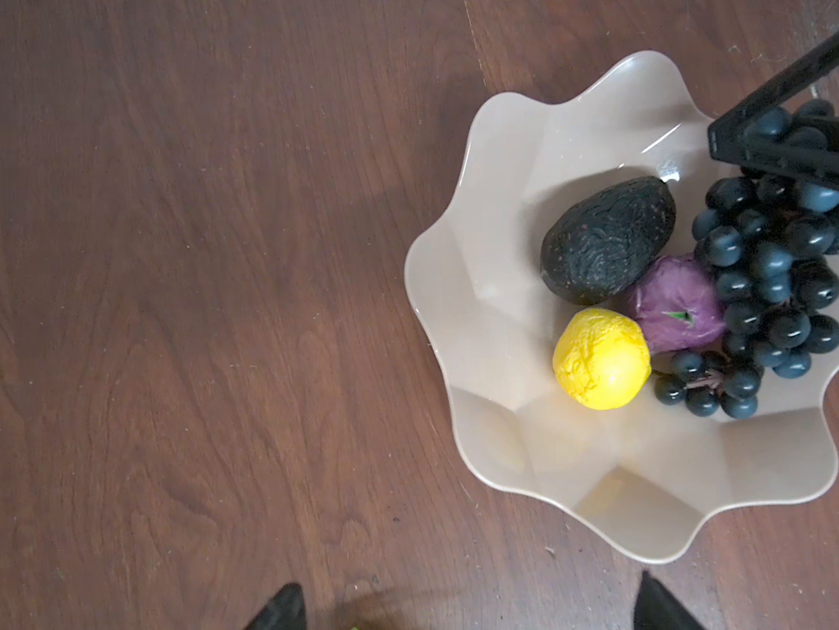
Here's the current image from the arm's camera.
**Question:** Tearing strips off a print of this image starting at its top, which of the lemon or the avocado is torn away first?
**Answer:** the avocado

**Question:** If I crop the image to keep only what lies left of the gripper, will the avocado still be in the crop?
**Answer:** no

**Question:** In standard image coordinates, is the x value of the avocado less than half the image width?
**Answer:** no

